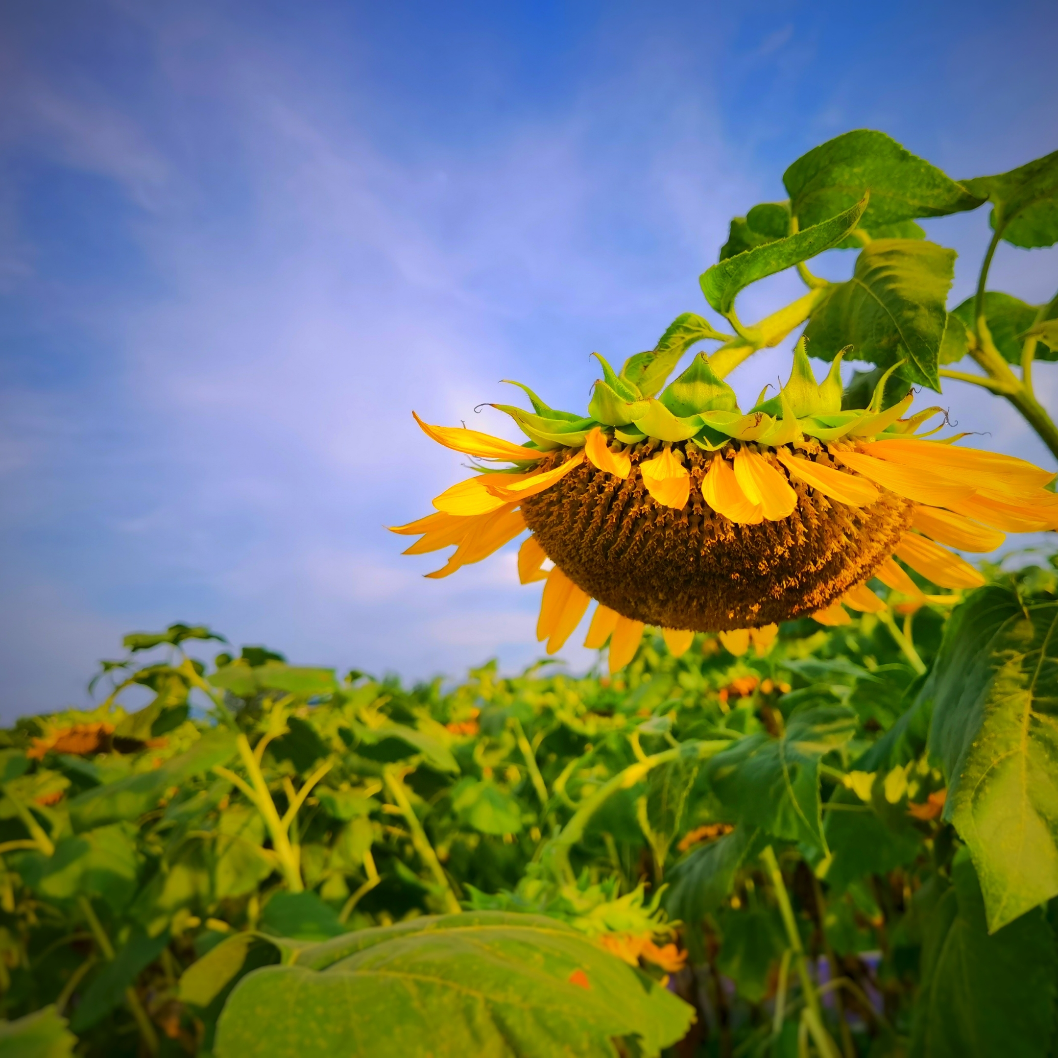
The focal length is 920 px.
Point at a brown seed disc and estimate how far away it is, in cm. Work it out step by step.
Position in the image: (705, 547)
Edges: (527, 525), (884, 560)
Size in the image = √((884 − 527)² + (560 − 525)²) = 359 px
Real size ≈ 14.3 cm
Distance = focal length × real size / size in the image = 920 × 14.3 / 359 = 36.6 cm
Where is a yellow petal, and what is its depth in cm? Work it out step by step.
Position in the image: (961, 463)
Edges: (864, 445), (1056, 477)
Size in the image = √((1056 − 864)² + (477 − 445)²) = 195 px
Real size ≈ 7.6 cm
Distance = focal length × real size / size in the image = 920 × 7.6 / 195 = 35.9 cm
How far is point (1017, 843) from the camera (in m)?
0.285
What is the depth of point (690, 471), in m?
0.342
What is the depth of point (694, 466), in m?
0.343
